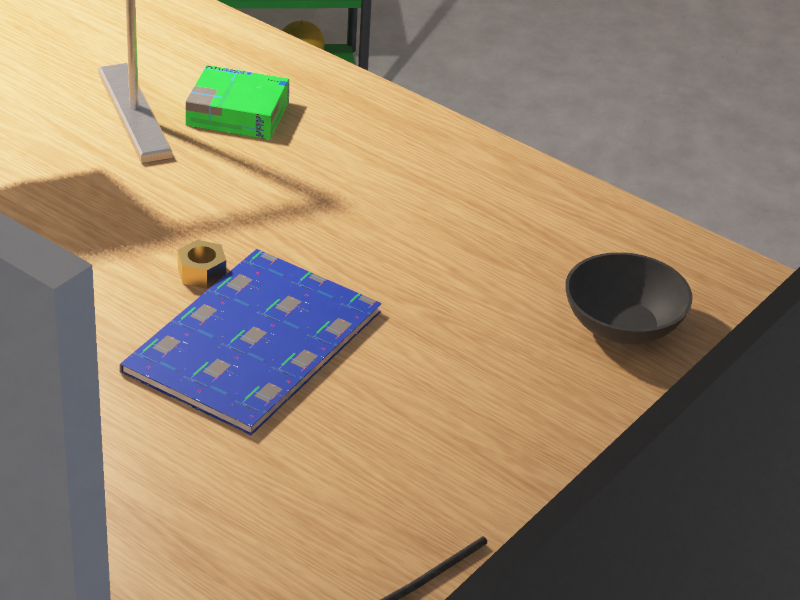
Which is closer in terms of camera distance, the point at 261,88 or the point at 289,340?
the point at 289,340

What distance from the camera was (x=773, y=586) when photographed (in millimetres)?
1776

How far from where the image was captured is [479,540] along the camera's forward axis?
145.6cm

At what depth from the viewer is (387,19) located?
3739 mm

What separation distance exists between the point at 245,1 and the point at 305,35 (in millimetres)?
218

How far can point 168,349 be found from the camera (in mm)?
1603

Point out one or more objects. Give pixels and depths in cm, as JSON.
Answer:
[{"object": "nut", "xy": [201, 263], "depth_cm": 170.8}, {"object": "box", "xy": [237, 102], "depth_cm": 186.3}]

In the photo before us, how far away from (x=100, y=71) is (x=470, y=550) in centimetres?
71.8

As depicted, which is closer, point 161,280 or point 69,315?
point 69,315

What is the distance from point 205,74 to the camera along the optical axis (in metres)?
1.90

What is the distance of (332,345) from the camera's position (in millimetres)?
1618

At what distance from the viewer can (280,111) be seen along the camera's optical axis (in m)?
1.89

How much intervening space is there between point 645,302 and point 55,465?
0.97 meters

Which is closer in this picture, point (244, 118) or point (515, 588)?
point (515, 588)

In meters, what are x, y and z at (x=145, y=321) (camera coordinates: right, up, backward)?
(-0.214, -0.018, -1.644)

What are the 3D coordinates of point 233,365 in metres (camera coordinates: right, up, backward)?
(-0.135, -0.053, -1.591)

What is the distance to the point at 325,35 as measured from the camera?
3681 millimetres

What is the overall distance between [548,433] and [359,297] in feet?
0.71
